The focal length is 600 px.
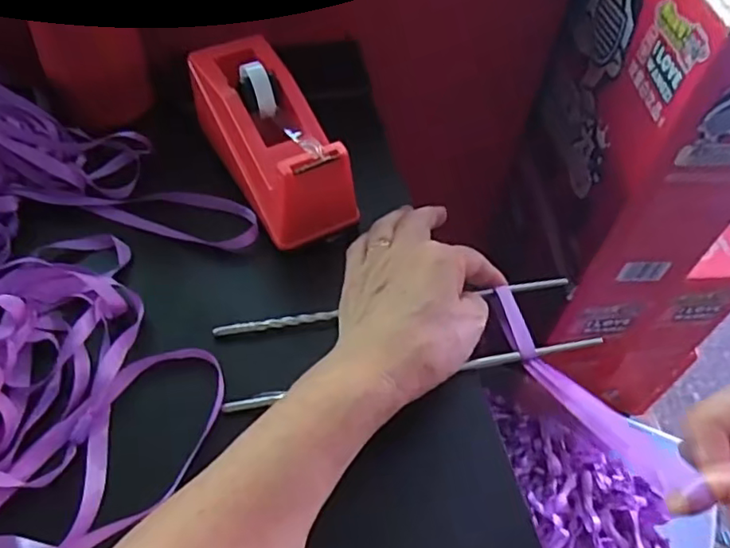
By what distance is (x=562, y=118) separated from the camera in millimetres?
613

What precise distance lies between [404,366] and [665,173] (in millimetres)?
306

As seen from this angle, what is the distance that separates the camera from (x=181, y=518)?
23.7 cm

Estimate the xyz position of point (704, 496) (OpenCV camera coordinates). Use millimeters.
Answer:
(127, 84, 231)

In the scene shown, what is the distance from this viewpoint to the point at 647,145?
46.6 cm

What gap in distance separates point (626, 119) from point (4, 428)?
0.49m

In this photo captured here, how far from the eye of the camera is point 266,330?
360 mm

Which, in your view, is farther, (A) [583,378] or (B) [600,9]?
(A) [583,378]

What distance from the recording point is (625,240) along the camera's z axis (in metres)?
0.54

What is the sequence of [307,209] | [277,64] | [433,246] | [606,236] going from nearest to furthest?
[433,246] < [307,209] < [277,64] < [606,236]

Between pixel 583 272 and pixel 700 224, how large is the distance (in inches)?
4.09

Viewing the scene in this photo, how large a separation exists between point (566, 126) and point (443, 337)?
388 mm

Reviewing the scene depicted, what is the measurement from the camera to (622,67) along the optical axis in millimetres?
507

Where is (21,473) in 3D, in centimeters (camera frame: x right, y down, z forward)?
(-17.2, 10.0, 29.7)

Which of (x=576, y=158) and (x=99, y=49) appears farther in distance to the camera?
(x=576, y=158)

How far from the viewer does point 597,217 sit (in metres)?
0.55

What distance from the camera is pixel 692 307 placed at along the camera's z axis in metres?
0.67

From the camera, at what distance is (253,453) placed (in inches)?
9.91

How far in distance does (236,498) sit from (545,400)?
580 mm

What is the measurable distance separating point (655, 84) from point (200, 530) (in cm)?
43.4

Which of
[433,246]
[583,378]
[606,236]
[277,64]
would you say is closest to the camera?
[433,246]

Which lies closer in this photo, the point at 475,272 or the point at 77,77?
the point at 475,272

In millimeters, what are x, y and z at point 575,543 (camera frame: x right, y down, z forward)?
(224, 288, 653)
